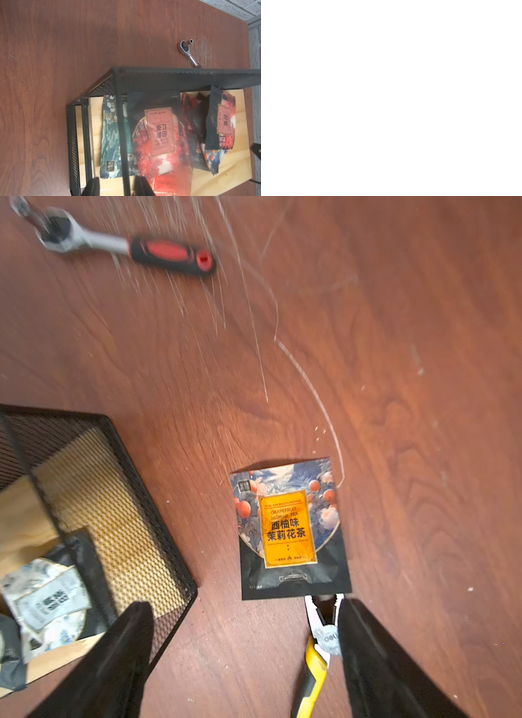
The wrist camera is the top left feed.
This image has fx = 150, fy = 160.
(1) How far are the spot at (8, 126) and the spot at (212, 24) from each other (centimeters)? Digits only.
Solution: 63.6
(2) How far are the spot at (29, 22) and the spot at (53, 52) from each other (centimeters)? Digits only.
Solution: 6.6
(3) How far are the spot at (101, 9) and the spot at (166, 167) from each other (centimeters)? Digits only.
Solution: 33.9
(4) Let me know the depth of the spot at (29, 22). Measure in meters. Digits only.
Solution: 0.273
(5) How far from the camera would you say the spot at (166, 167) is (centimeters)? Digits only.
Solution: 18.0
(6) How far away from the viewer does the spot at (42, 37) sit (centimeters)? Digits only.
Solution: 28.2
